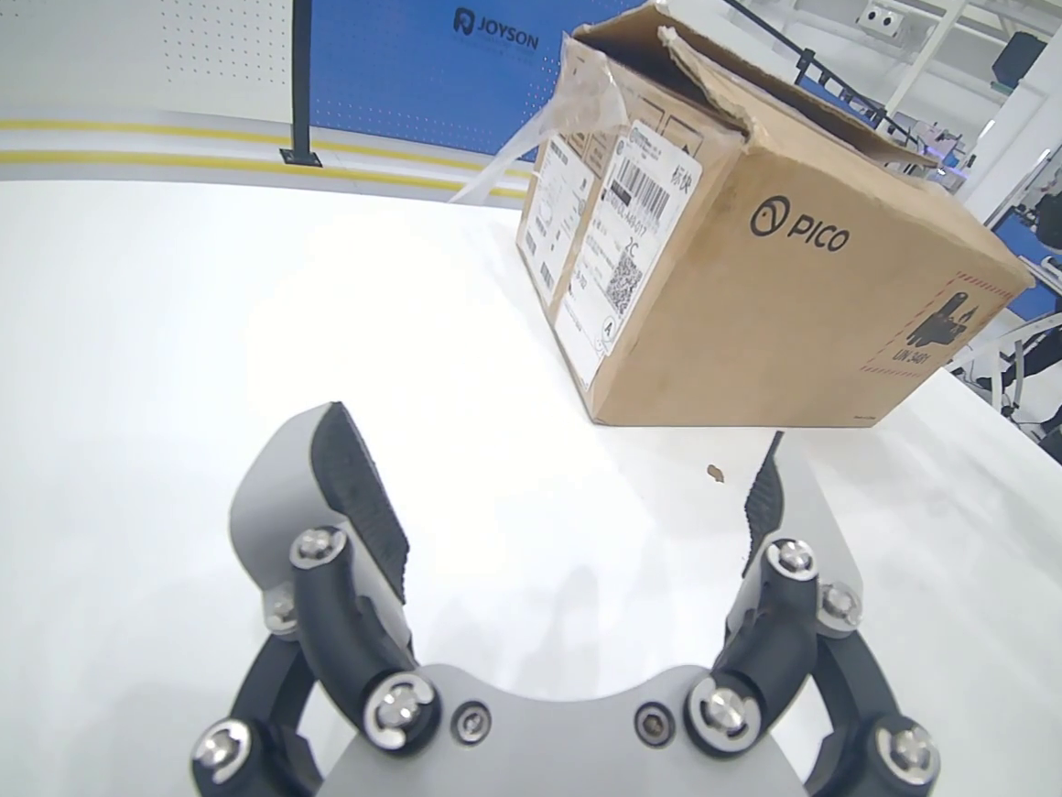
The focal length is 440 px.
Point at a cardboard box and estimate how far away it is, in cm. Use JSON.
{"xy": [730, 259], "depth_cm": 21.3}
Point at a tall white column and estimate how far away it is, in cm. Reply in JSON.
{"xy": [1002, 158], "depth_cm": 379.0}
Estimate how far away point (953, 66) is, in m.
4.376
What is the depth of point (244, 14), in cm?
133.5
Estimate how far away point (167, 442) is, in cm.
17.8
